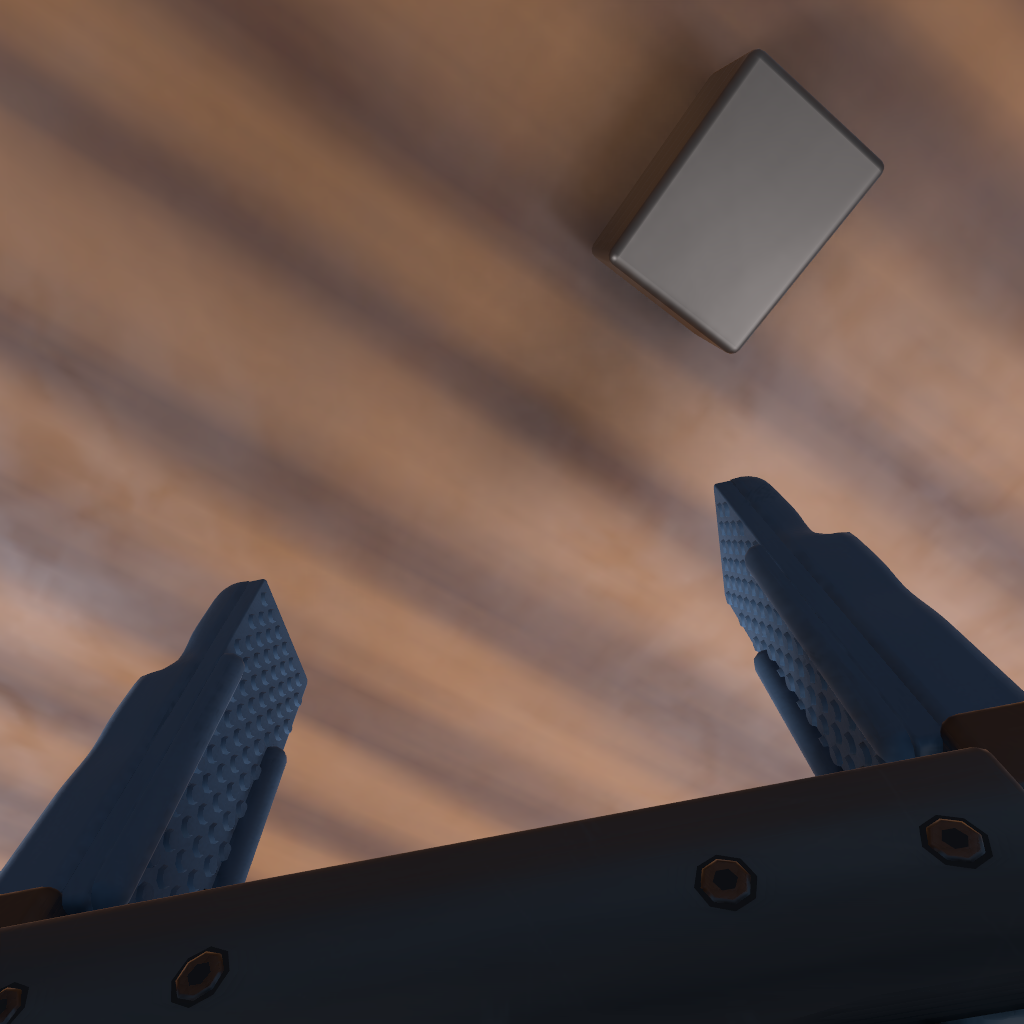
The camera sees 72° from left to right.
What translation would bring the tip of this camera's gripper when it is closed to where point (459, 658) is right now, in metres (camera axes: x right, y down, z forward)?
(-0.013, 0.027, 0.057)

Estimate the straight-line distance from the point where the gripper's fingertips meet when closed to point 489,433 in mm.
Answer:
48

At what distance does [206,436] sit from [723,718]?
172mm

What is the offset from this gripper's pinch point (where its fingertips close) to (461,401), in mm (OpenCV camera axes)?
(-10, -44, 27)

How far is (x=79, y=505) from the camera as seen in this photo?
18.7 cm

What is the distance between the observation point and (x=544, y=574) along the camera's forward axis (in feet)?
0.656

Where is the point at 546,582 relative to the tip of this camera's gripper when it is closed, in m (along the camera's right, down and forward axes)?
(0.012, 0.004, 0.048)

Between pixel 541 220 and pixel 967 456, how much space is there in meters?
0.130

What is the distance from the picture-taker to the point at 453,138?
156 mm

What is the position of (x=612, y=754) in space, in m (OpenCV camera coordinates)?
(0.032, 0.078, 0.227)

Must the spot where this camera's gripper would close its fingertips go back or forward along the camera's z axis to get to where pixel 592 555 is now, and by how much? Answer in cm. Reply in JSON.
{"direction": "forward", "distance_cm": 4.6}

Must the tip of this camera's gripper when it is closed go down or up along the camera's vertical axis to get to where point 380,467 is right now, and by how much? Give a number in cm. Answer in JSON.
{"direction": "up", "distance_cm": 2.8}

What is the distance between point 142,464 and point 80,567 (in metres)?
0.037

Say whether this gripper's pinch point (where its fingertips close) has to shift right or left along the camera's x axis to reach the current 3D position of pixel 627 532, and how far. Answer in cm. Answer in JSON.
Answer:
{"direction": "right", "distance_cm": 3.5}

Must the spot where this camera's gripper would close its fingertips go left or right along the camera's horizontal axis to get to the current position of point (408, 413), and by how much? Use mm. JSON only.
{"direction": "left", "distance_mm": 24}

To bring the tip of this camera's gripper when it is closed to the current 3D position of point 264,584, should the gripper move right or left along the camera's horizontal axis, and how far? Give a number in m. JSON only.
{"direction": "left", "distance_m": 0.049}

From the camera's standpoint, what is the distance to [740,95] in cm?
13.0

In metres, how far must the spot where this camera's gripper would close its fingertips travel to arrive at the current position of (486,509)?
0.043

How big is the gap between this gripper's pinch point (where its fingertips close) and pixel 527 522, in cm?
4.4

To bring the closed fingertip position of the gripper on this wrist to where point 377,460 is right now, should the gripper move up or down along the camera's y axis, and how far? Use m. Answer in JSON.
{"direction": "up", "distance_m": 0.030}
